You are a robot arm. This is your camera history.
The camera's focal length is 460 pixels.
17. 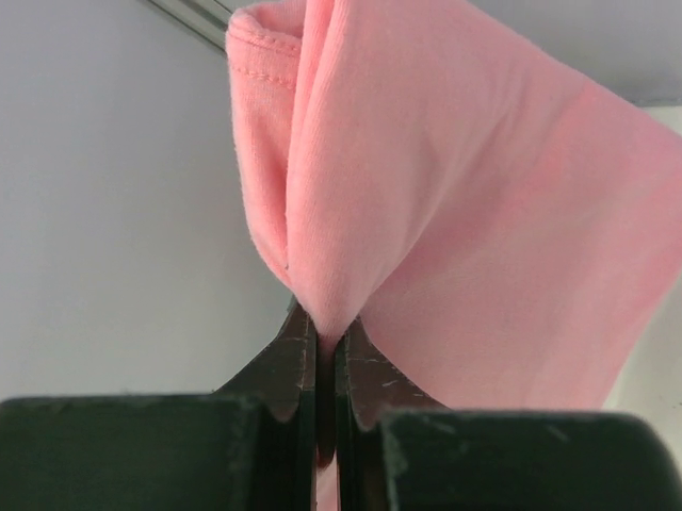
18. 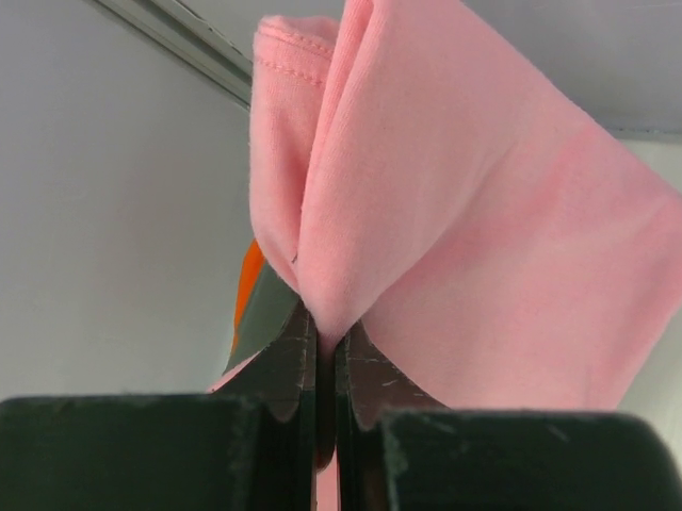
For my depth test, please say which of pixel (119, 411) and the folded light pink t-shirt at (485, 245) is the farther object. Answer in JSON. {"value": "folded light pink t-shirt at (485, 245)"}
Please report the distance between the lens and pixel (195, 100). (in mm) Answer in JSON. {"value_mm": 395}
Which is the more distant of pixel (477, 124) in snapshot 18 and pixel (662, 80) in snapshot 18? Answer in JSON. {"value": "pixel (662, 80) in snapshot 18"}
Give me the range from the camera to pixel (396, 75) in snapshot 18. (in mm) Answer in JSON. {"value_mm": 113}
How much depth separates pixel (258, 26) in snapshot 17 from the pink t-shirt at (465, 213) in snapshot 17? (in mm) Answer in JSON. {"value_mm": 49}
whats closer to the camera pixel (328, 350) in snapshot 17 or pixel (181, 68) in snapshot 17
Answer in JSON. {"value": "pixel (328, 350) in snapshot 17"}
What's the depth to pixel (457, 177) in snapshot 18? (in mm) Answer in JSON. {"value_mm": 140}
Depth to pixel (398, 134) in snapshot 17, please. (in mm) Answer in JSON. {"value_mm": 118}
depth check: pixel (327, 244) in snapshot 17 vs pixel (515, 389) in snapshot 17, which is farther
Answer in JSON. {"value": "pixel (515, 389) in snapshot 17"}
